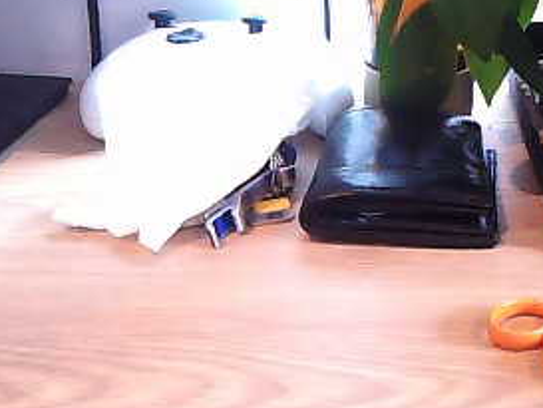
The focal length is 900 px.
Query: Let me know the depth of the wallet at <398, 176>. (Unit: m)
Result: 0.432
Query: Let me know the depth of the point at <148, 80>. (Unit: m)
Result: 0.471
Query: Let me know the depth of the point at <62, 375>. (Unit: m)
Result: 0.354
